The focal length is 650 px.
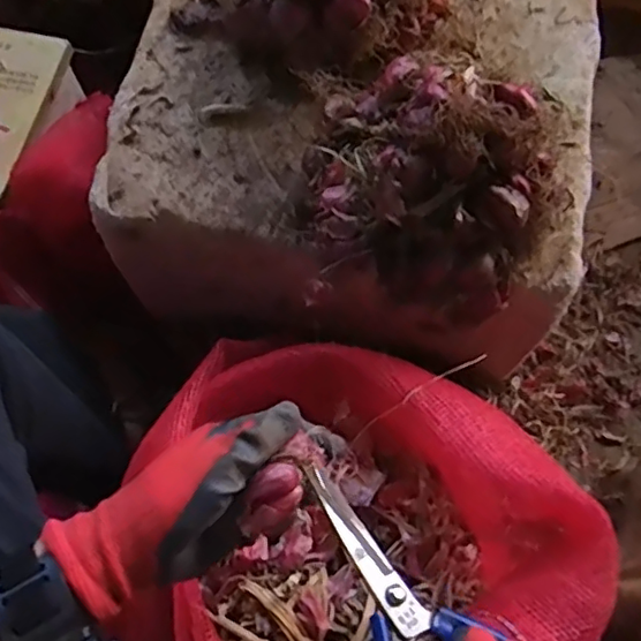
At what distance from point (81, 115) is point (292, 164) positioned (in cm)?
34.0

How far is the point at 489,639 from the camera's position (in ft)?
1.117

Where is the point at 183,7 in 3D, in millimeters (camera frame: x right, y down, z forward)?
(-141, -323, 671)

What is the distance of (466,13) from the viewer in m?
0.659

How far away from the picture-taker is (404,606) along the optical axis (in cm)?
34.7

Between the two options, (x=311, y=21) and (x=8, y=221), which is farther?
(x=8, y=221)

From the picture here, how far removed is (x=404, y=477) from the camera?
56.3cm

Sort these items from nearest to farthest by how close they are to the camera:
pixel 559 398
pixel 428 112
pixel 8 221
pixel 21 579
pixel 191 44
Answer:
1. pixel 21 579
2. pixel 428 112
3. pixel 191 44
4. pixel 8 221
5. pixel 559 398

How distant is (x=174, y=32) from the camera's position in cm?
66.4

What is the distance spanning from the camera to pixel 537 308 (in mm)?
594

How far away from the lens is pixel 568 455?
2.691ft

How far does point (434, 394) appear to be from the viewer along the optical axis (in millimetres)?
491

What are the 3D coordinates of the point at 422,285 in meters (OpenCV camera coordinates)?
(0.082, -0.028, 0.520)

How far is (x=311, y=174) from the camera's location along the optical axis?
550 mm

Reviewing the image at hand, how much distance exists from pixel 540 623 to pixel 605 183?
74.4 cm

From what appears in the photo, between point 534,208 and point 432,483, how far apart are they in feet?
0.834

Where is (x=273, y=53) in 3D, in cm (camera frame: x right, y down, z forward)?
(-4.5, -25.5, 62.1)

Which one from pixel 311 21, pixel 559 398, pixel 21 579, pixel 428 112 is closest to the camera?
pixel 21 579

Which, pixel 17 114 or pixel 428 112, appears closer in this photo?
pixel 428 112

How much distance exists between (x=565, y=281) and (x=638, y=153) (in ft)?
1.764

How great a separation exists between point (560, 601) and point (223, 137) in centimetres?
47.2

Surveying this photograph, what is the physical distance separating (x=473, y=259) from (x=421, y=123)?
4.30 inches

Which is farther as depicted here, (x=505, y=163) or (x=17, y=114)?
(x=17, y=114)
